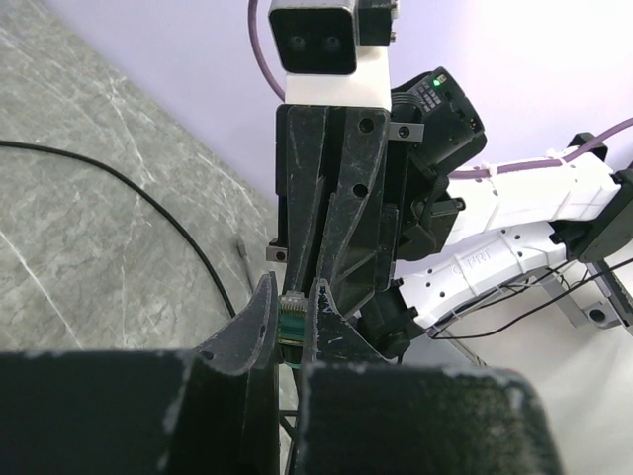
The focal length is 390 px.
Looking through the camera, the point at (489, 201) is about 0.36 m away.
Between the point at (139, 259) and the point at (562, 60), the one lying at greater depth is the point at (562, 60).
Looking through the camera, the point at (391, 131) is about 0.20 m away.
The picture puts the point at (164, 39) at a depth of 0.66 m.
Of the point at (73, 63) and the point at (631, 189), the one with the larger depth is the point at (73, 63).
The Euclidean distance from the point at (391, 131) to the point at (489, 201) measures 0.20 m.
